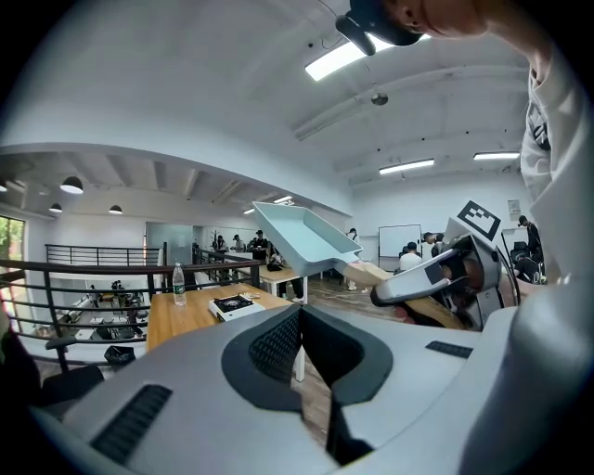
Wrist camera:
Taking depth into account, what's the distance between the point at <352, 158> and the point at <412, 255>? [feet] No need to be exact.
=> about 9 ft
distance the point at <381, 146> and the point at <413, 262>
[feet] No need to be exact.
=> about 9 ft
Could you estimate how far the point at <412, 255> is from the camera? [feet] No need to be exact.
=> about 7 ft
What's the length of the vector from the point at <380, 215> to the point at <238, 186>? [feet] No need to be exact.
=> about 17 ft
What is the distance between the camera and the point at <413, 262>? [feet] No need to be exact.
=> about 7 ft
